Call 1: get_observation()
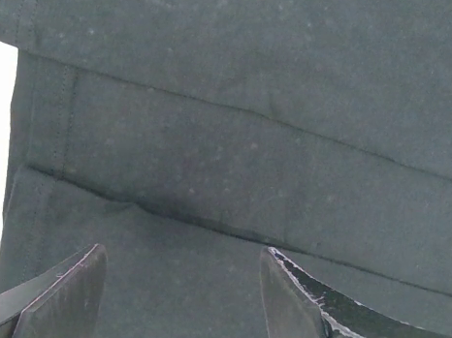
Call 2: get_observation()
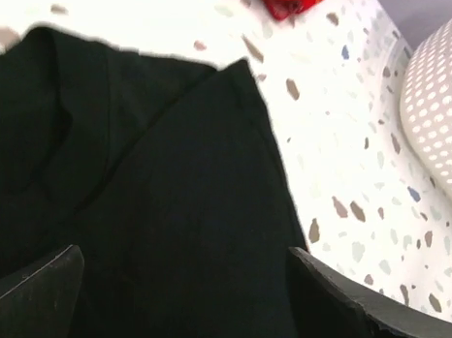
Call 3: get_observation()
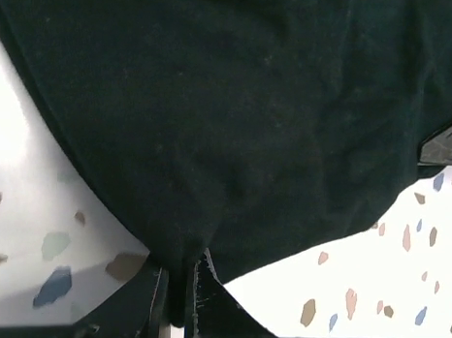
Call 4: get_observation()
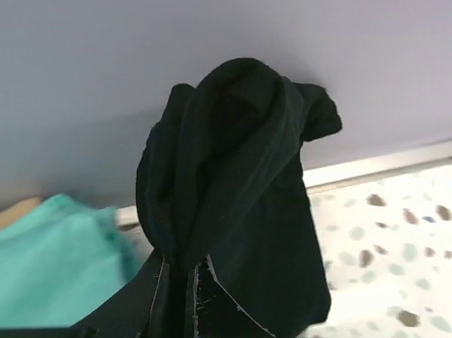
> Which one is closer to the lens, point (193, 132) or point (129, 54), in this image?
point (193, 132)
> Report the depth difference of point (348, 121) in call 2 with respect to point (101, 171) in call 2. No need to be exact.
169mm
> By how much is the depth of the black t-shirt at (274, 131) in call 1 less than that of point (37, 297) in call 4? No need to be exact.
69mm
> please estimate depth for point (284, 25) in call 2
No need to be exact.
336mm
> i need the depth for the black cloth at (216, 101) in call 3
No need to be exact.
164mm
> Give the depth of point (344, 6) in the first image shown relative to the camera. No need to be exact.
199mm
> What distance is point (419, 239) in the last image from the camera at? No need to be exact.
420mm
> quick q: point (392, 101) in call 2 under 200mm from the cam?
no
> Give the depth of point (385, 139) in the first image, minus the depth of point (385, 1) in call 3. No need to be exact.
-33mm
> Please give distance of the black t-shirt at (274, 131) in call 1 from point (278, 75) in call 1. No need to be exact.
29mm
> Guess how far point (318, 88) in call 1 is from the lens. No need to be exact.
204mm
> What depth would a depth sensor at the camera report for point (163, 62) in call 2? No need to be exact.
234mm
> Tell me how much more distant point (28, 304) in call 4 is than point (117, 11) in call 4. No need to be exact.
93mm
